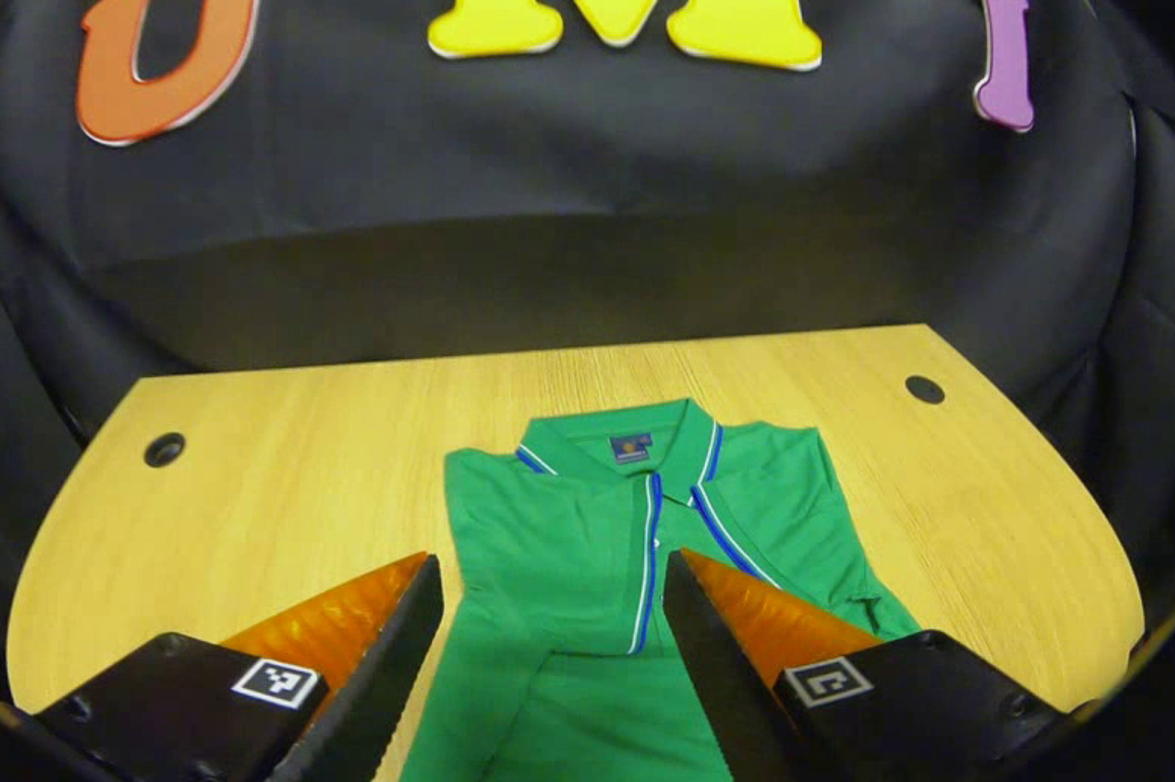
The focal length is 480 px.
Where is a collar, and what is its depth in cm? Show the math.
Pixel: (549, 453)
Edge pixels: (520, 446), (719, 446)
Size in pixels = 719 - 520 = 199 px
Physical size: about 15.7 cm
Depth = focal length * physical size / size in pixels = 480 * 15.7 / 199 = 37.9 cm
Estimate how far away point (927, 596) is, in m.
0.238
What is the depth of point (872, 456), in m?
0.357
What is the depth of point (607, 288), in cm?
45.0
